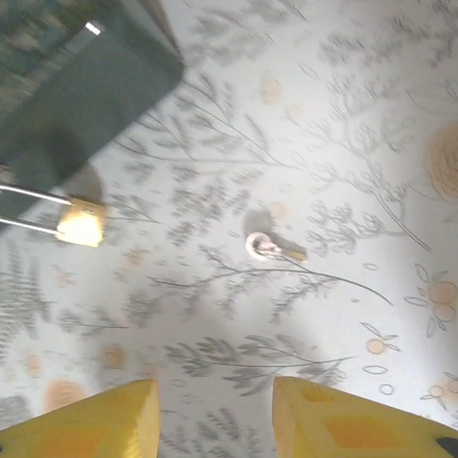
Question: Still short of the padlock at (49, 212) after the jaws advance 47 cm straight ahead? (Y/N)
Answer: N

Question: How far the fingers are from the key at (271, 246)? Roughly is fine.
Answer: about 14 cm

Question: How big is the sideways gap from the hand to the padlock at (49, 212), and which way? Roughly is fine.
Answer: left 12 cm

